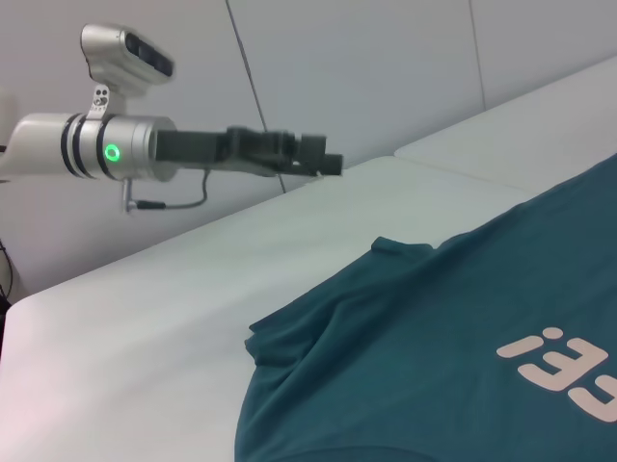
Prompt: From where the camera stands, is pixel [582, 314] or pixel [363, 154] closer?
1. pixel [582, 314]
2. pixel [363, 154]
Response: 1

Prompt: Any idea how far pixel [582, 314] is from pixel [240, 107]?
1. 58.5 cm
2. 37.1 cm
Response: 1

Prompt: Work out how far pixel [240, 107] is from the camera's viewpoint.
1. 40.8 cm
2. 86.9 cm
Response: 2

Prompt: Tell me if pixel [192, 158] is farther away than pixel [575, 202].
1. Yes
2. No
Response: 2

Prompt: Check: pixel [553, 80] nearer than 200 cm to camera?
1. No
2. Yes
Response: 2

